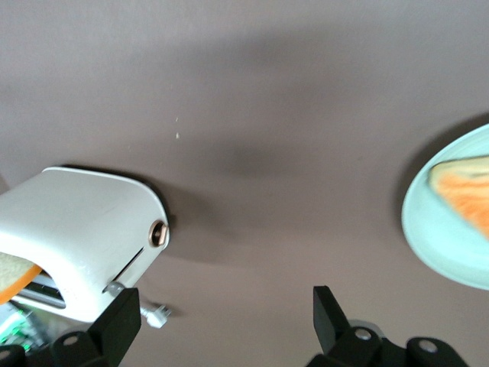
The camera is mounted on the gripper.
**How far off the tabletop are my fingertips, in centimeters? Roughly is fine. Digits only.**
21

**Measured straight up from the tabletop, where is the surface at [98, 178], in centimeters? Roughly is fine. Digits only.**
3

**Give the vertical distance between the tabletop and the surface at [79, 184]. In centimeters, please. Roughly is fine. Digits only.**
5

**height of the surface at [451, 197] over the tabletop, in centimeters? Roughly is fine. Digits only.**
3

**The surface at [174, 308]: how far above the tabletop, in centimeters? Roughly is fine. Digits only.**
0

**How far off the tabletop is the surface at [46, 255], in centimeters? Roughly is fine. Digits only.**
16

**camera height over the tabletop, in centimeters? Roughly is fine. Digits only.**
30

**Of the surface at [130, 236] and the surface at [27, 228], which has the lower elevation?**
surface at [130, 236]

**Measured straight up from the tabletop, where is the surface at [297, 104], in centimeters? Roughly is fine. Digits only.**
0

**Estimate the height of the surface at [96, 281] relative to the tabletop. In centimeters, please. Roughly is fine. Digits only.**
15

